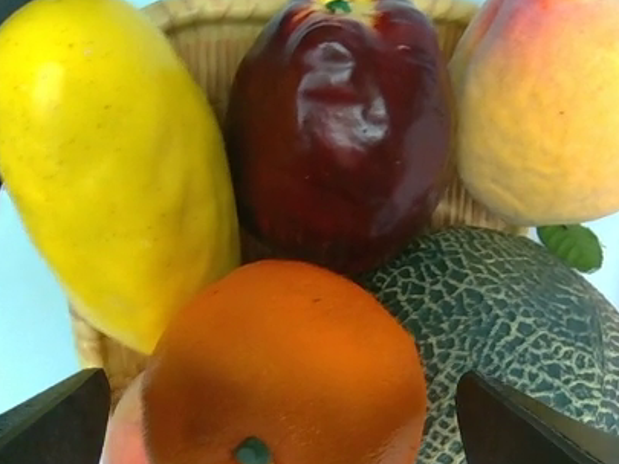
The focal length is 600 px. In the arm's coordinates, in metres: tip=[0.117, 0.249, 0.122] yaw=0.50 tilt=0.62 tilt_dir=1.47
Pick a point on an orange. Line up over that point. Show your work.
Orange: pixel (285, 383)
Where the gripper would land: (281, 378)
Error right in the picture ≈ -0.006 m
Error up in the picture ≈ 0.009 m
Picture right, in the arm's axes = (cos(yaw), sin(yaw)) = (cos(0.50), sin(0.50)) = (0.878, 0.479)
Picture up, in the arm's axes = (-sin(yaw), cos(yaw)) = (-0.479, 0.878)
Move = error right × picture right + error up × picture up = -0.006 × (0.878, 0.479) + 0.009 × (-0.479, 0.878) = (-0.010, 0.005) m
New position = tip + move = (0.117, 0.249) + (-0.010, 0.005) = (0.107, 0.254) m
Length of the move = √((-0.010)² + 0.005²) = 0.011 m
Lined up to begin with (within 0.02 m)? 0.011 < 0.02, so yes
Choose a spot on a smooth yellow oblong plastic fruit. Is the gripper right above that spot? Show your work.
Smooth yellow oblong plastic fruit: pixel (107, 150)
Where the gripper would land: (281, 378)
Error right in the picture ≈ -0.033 m
Error up in the picture ≈ 0.056 m
Picture right, in the arm's axes = (cos(yaw), sin(yaw)) = (cos(0.50), sin(0.50)) = (0.878, 0.479)
Picture up, in the arm's axes = (-sin(yaw), cos(yaw)) = (-0.479, 0.878)
Move = error right × picture right + error up × picture up = -0.033 × (0.878, 0.479) + 0.056 × (-0.479, 0.878) = (-0.056, 0.033) m
New position = tip + move = (0.117, 0.249) + (-0.056, 0.033) = (0.061, 0.282) m
Length of the move = √((-0.056)² + 0.033²) = 0.065 m
Lined up (within 0.02 m)? 0.065 ≥ 0.02, so no
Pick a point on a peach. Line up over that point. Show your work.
Peach: pixel (570, 78)
Where the gripper would land: (281, 378)
Error right in the picture ≈ 0.092 m
Error up in the picture ≈ 0.068 m
Picture right, in the arm's axes = (cos(yaw), sin(yaw)) = (cos(0.50), sin(0.50)) = (0.878, 0.479)
Picture up, in the arm's axes = (-sin(yaw), cos(yaw)) = (-0.479, 0.878)
Move = error right × picture right + error up × picture up = 0.092 × (0.878, 0.479) + 0.068 × (-0.479, 0.878) = (0.048, 0.104) m
New position = tip + move = (0.117, 0.249) + (0.048, 0.104) = (0.165, 0.353) m
Length of the move = √(0.048² + 0.104²) = 0.115 m
Lined up to begin with (within 0.02 m)? 0.115 ≥ 0.02, so no
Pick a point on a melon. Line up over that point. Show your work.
Melon: pixel (488, 306)
Where the gripper would land: (281, 378)
Error right in the picture ≈ 0.062 m
Error up in the picture ≈ 0.009 m
Picture right, in the arm's axes = (cos(yaw), sin(yaw)) = (cos(0.50), sin(0.50)) = (0.878, 0.479)
Picture up, in the arm's axes = (-sin(yaw), cos(yaw)) = (-0.479, 0.878)
Move = error right × picture right + error up × picture up = 0.062 × (0.878, 0.479) + 0.009 × (-0.479, 0.878) = (0.050, 0.038) m
New position = tip + move = (0.117, 0.249) + (0.050, 0.038) = (0.167, 0.287) m
Length of the move = √(0.050² + 0.038²) = 0.063 m
Lined up to begin with (within 0.02 m)? 0.063 ≥ 0.02, so no
